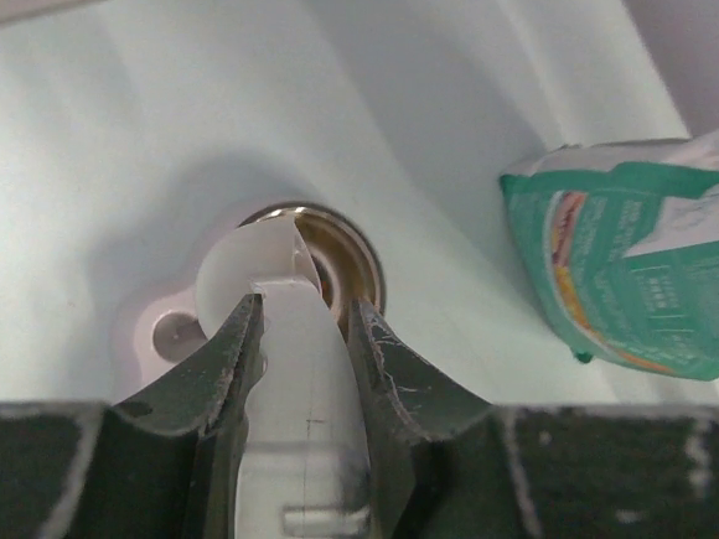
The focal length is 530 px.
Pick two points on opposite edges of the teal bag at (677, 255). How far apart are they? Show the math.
True size ≈ 16.5 cm
Opposite edges: (671, 142), (684, 377)
Apparent size = √((684 − 671)² + (377 − 142)²) = 235 px
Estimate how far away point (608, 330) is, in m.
0.390
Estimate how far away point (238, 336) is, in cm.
10.9
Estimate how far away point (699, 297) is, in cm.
30.2
